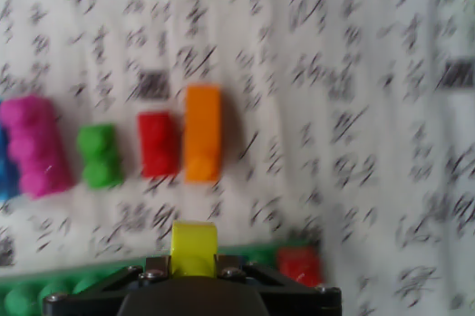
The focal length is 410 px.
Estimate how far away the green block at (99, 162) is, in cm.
37.0
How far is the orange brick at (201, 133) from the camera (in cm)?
37.6
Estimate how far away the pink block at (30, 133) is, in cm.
35.2
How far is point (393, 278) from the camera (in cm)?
41.2
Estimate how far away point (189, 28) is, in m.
0.402
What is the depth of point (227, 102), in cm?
40.6
